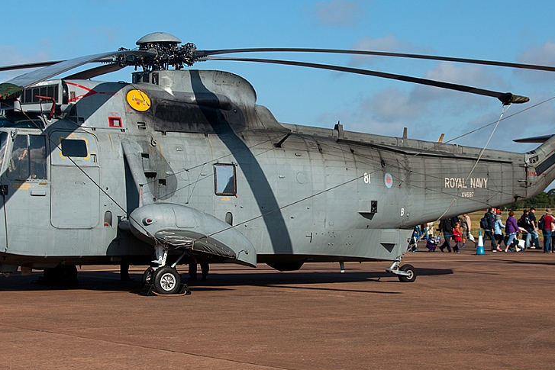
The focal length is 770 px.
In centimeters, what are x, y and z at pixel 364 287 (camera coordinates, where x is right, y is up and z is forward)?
(184, -218, 1643)

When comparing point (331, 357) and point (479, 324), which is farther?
point (479, 324)

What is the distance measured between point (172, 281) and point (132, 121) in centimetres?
323

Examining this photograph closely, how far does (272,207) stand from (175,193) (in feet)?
7.18

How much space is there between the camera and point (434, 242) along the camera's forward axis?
34354mm

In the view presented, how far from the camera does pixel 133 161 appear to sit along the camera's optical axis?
1451 centimetres

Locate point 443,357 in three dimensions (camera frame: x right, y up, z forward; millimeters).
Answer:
(1757, -1822, 8207)

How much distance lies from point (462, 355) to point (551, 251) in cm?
2604

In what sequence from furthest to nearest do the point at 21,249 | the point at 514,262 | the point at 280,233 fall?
the point at 514,262 > the point at 280,233 > the point at 21,249

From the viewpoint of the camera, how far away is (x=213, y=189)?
15.4 meters

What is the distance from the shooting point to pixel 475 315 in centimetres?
1189

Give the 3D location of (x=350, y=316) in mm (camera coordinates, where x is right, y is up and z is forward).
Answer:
(1085, -1964, 11599)

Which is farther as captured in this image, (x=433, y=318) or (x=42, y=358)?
(x=433, y=318)

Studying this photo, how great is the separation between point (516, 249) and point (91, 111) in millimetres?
23767

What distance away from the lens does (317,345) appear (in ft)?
29.1

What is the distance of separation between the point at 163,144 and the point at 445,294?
6.28 metres

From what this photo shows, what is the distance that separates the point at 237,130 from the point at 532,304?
669cm

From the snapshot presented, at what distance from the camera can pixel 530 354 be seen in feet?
27.8

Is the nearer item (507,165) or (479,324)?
(479,324)

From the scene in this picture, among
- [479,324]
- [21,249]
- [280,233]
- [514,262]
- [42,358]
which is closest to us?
[42,358]

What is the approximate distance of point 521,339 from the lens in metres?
9.51

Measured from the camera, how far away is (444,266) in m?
23.9

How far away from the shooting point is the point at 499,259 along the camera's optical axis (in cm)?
2765
